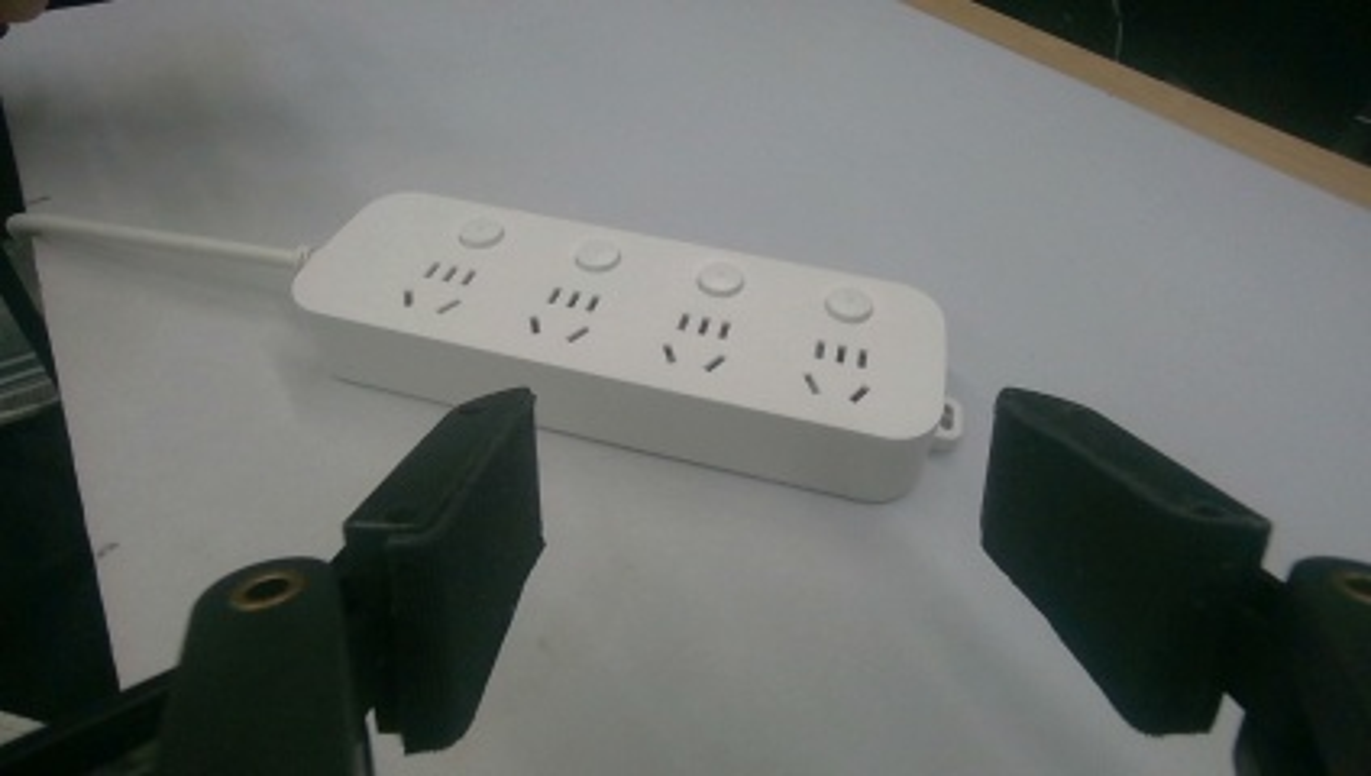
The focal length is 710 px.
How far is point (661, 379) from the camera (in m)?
0.20
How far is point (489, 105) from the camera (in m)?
0.36
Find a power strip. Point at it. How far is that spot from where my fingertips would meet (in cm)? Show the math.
Where the fingertips would meet: pixel (740, 428), depth ≈ 11.2 cm
Power strip: pixel (632, 331), depth ≈ 21.1 cm
Forward = object depth − fingertip depth = 21.1 − 11.2 = 9.9 cm
Right of the fingertips ≈ -2.5 cm
Down from the fingertips ≈ -2.3 cm
Distance = √(forward² + right² + down²) = √(9.9² + (-2.5)² + (-2.3)²) = 10.5 cm
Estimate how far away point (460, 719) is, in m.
0.07
